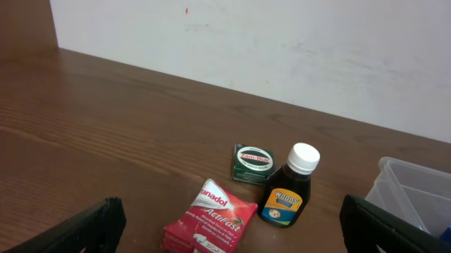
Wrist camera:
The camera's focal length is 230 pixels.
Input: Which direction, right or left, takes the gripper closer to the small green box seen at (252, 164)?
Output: Right.
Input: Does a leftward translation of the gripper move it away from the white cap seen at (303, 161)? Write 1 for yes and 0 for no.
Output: 1
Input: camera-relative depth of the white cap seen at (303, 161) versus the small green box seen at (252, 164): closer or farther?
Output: Closer.
